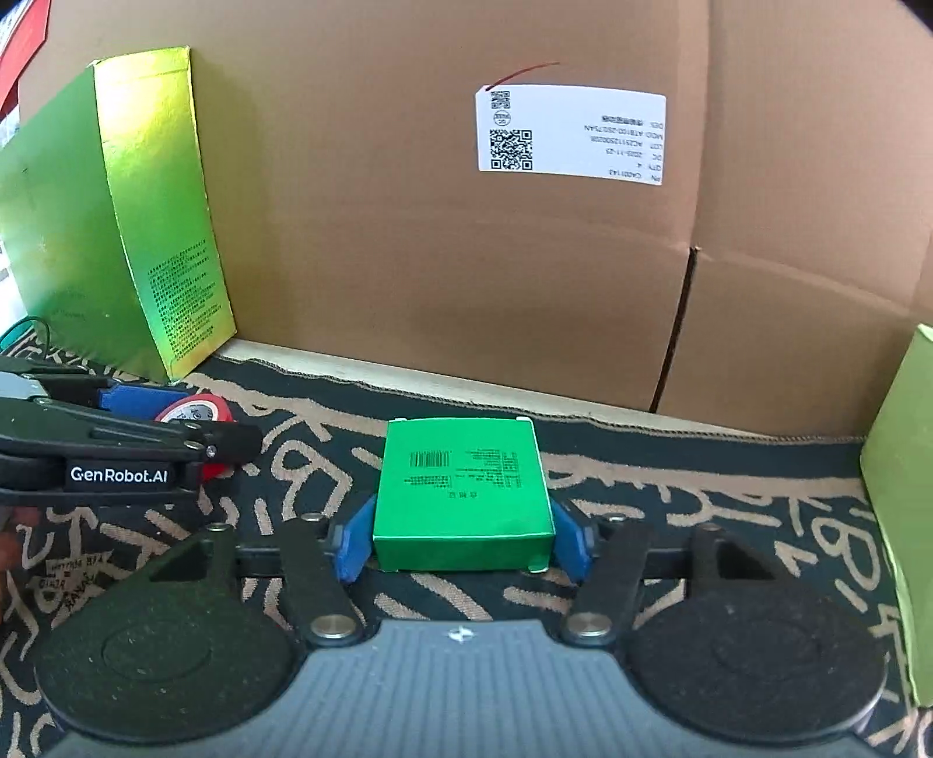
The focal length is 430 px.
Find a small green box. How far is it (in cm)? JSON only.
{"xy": [463, 496], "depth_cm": 12.9}
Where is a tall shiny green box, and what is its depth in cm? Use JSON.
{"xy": [117, 221], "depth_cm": 15.8}
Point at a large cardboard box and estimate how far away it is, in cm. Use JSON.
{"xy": [466, 262], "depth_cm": 19.8}
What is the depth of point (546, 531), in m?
0.118
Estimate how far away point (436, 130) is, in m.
0.163
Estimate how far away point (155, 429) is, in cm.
12.0
